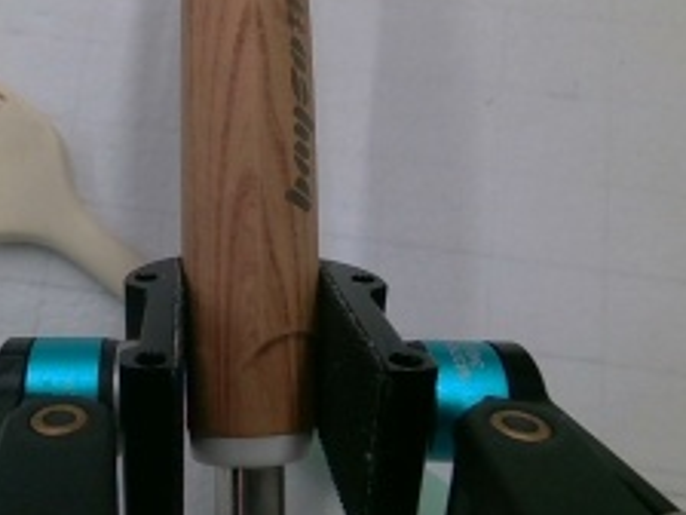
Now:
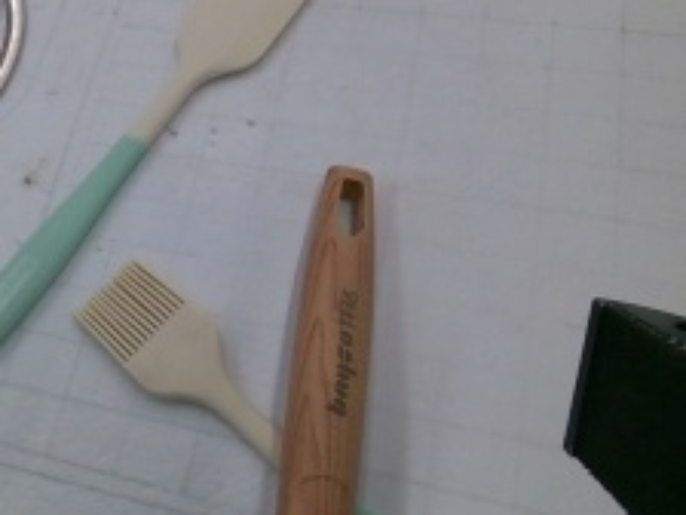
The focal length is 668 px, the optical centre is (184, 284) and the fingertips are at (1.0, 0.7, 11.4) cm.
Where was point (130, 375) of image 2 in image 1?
out of view
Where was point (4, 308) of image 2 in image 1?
out of view
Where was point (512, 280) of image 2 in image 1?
[476, 36]
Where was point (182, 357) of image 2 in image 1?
[7, 179]
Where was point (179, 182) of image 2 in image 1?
out of view
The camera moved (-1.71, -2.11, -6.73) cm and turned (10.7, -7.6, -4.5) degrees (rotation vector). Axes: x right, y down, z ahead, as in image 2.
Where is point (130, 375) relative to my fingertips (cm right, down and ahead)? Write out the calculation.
In image 1: out of view, so can't triangulate
Depth: about 22.4 cm
Right of the camera = (x - centre x) * depth / focal length = (130 - 184) * 22.4 / 668 = -1.8 cm
Down from the camera = (y - centre y) * depth / focal length = (375 - 284) * 22.4 / 668 = 3.1 cm
Offset = (right, down, depth) - fingertips = (-1.8, 3.1, 22.4) - (1.0, 0.7, 11.4) = (-2.8, 2.4, 11.0) cm
Between the fingers? no
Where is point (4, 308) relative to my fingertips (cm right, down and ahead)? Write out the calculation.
In image 1: out of view, so can't triangulate
Depth: about 23.3 cm
Right of the camera = (x - centre x) * depth / focal length = (4 - 184) * 23.3 / 668 = -6.3 cm
Down from the camera = (y - centre y) * depth / focal length = (308 - 284) * 23.3 / 668 = 0.8 cm
Offset = (right, down, depth) - fingertips = (-6.3, 0.8, 23.3) - (1.0, 0.7, 11.4) = (-7.3, 0.1, 11.9) cm
Between the fingers? no
